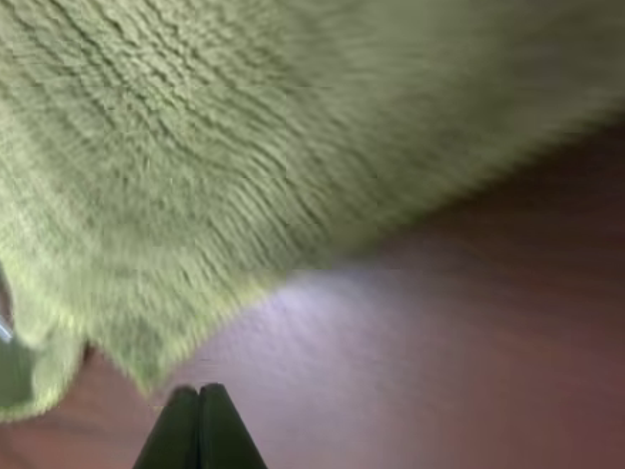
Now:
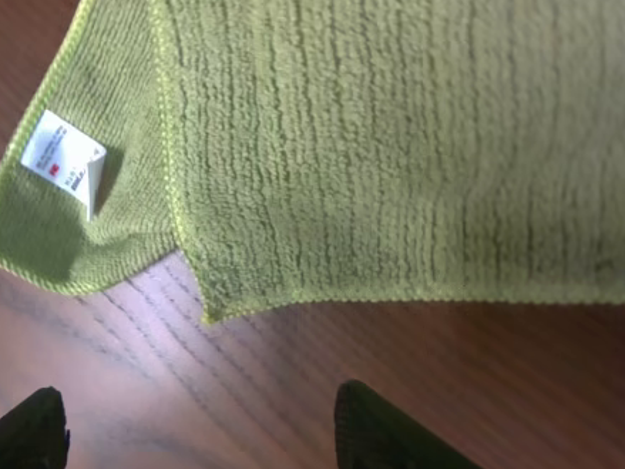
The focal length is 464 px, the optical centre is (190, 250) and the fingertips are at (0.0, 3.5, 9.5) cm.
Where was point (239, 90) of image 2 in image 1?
[10, 166]
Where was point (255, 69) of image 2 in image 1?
[5, 137]
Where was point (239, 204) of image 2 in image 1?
[78, 271]
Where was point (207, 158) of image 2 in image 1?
[29, 243]
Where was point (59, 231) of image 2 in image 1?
[5, 356]
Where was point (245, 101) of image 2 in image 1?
[19, 175]
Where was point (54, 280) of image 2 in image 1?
[24, 401]
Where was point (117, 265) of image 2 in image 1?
[59, 361]
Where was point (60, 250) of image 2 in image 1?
[15, 371]
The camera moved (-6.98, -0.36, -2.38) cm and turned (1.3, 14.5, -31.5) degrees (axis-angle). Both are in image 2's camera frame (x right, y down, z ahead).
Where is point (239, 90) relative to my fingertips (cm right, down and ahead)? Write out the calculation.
In image 1: (10, 166)
Lens distortion: small
Corrected for the turn = (10, 166) rotated by (-1.3, -14.5, 31.5) degrees = (-54, 41)
Parallax in x = -54 − 239 = -293 px
Pixels from centre = -54 − 190 = -244 px
Depth = (focal length × move right − pixels from centre × move ahead) / parallax = (464 × (-6.98) − (-244) × (-2.38)) / (-293) = (-3238.72 − 580.72) / (-293) = -3819.44 / (-293) = 13.0 cm
Right of the camera = (x − centre x) × depth / focal length = (239 − 190) × 13.0 / 464 = 1.4 cm
Down from the camera = (y − centre y) × depth / focal length = (90 − 250) × 13.0 / 464 = -4.5 cm
From the fingertips = (right, down, depth) − fingertips = (1.4, -4.5, 13.0) − (0.0, 3.5, 9.5) = (1.4, -8.0, 3.5) cm
Would the fingertips close on that exact spot? no
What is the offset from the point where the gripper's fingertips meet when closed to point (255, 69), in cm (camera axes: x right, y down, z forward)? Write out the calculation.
In image 1: (5, 137)
Lens distortion: small
Corrected for the turn = (5, 137) rotated by (-1.3, -14.5, 31.5) degrees = (-41, 12)
Parallax in x = -41 − 255 = -296 px
Pixels from centre = -41 − 190 = -231 px
Depth = (focal length × move right − pixels from centre × move ahead) / parallax = (464 × (-6.98) − (-231) × (-2.38)) / (-296) = (-3238.72 − 549.78) / (-296) = -3788.5 / (-296) = 12.8 cm
Right of the camera = (x − centre x) × depth / focal length = (255 − 190) × 12.8 / 464 = 1.8 cm
Down from the camera = (y − centre y) × depth / focal length = (69 − 250) × 12.8 / 464 = -5.0 cm
From the fingertips = (right, down, depth) − fingertips = (1.8, -5.0, 12.8) − (0.0, 3.5, 9.5) = (1.8, -8.5, 3.3) cm
Would the fingertips close on that exact spot? no
